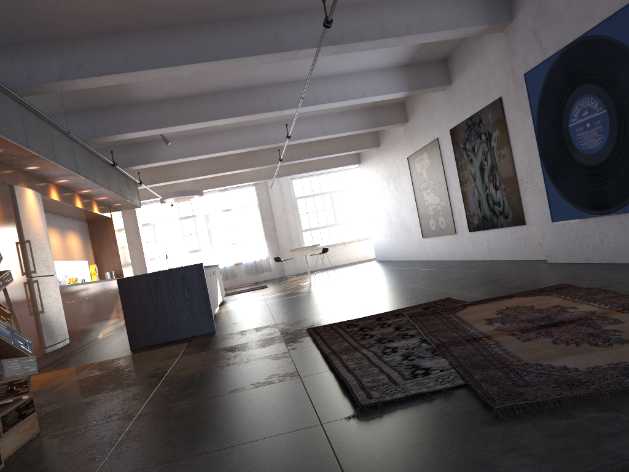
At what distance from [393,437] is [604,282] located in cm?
380

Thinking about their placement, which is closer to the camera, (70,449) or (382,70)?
(70,449)

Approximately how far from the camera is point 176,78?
346 inches

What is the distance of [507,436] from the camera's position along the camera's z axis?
6.94ft

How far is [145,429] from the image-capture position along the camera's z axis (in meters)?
3.22

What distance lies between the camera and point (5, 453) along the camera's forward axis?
10.4 feet

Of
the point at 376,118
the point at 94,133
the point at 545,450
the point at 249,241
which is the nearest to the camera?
the point at 545,450

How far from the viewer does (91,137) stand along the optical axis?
31.0ft

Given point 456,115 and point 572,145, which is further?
point 456,115

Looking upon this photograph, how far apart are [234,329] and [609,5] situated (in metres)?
5.82

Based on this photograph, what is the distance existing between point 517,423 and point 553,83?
19.4 feet

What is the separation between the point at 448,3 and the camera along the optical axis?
7.53 m

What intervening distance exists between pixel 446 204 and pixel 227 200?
37.2 ft

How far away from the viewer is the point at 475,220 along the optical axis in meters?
10.7

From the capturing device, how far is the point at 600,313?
378 centimetres

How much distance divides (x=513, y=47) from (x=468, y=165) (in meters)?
3.01

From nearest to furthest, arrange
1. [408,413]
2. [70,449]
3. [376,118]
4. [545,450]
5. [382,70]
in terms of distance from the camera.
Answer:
[545,450]
[408,413]
[70,449]
[382,70]
[376,118]

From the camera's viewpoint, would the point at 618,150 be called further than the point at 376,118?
No

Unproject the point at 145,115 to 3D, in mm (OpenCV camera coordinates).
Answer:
(-3395, -2345, 9622)

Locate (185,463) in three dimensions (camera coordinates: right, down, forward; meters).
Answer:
(-0.70, 1.00, 2.52)

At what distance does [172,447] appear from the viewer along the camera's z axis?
2.78m

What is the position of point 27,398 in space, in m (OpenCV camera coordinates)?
(-2.07, 1.00, 3.63)

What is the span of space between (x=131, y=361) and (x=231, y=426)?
3.70 metres
